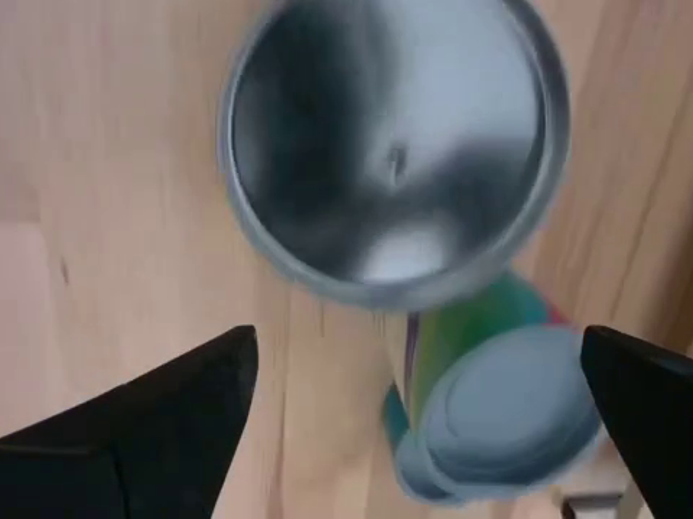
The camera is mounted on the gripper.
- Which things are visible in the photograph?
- A round metallic object, a multicoloured item with a pale blue-grey rounded end, two dark gripper fingers and part of a small object at the lower edge are visible.
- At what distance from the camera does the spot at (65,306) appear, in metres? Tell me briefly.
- About 0.200 m from the camera.
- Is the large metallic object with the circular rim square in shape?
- No, the large metallic object is round.
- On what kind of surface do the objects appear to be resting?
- They appear to be resting on a light brown surface with a wood grain.
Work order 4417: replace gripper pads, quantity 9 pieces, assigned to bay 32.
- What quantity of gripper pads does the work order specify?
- 9 pieces
